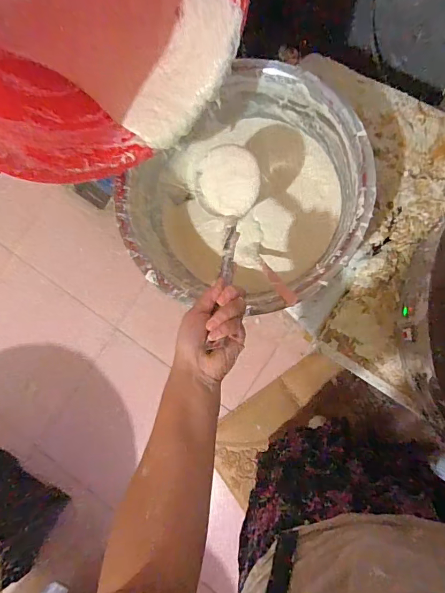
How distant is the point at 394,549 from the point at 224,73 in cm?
64.2

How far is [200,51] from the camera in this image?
1.791ft

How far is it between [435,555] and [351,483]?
0.763 feet

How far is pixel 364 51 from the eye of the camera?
862 millimetres

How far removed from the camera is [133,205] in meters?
0.662

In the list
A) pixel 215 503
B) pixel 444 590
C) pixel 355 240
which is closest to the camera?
pixel 444 590

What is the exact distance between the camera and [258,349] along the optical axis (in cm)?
121.5

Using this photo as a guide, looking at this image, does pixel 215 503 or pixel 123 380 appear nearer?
pixel 215 503

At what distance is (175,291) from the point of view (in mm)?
634

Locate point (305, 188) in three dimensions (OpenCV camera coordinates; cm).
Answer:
(14.7, -18.9, 70.3)

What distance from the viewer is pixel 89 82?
701 mm

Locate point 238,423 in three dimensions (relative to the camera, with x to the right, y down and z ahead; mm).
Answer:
(51, 386, 1213)

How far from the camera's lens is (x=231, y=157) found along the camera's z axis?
0.603 meters

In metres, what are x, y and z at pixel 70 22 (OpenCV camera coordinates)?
(-0.228, -0.415, 0.646)

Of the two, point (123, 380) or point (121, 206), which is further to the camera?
point (123, 380)

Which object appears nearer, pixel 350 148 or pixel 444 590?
pixel 444 590

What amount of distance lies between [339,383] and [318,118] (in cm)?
73.2

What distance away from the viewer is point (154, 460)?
0.396 m

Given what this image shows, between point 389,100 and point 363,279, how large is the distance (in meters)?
0.324

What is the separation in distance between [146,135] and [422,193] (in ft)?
1.522

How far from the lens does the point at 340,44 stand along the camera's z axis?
871mm

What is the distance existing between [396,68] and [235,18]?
20.56 inches

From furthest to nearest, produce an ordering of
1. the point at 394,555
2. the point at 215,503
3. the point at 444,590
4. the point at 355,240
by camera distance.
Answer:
1. the point at 215,503
2. the point at 355,240
3. the point at 394,555
4. the point at 444,590
